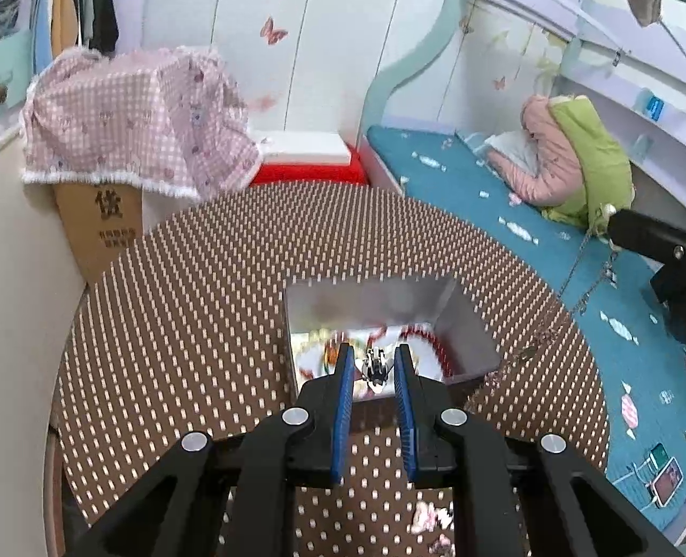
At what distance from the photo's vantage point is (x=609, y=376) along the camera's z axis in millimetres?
607

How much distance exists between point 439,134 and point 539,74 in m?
0.770

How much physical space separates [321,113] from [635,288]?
1606 mm

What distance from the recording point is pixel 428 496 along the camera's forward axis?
0.631 ft

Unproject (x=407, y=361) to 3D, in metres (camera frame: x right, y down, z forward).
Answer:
(0.021, 0.028, 0.107)

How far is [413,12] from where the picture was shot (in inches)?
44.37

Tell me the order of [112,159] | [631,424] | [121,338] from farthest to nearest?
[112,159]
[631,424]
[121,338]

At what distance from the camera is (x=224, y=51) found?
44.15 inches

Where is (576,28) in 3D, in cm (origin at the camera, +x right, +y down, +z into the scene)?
(131.9, -147.5, 111.0)

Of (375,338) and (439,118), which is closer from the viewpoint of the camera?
(375,338)

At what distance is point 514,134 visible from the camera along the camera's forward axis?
1.278 metres

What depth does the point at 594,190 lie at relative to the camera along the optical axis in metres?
0.991

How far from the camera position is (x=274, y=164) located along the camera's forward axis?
127.0 cm

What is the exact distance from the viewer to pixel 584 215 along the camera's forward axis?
109.2 centimetres

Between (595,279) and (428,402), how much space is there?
1.181m

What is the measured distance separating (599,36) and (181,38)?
7.095 feet

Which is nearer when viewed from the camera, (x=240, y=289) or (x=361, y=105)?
(x=240, y=289)

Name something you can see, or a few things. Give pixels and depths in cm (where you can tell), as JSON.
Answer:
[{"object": "pink gingham cloth", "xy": [132, 130], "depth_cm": 67.0}, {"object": "chain", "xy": [582, 247]}]
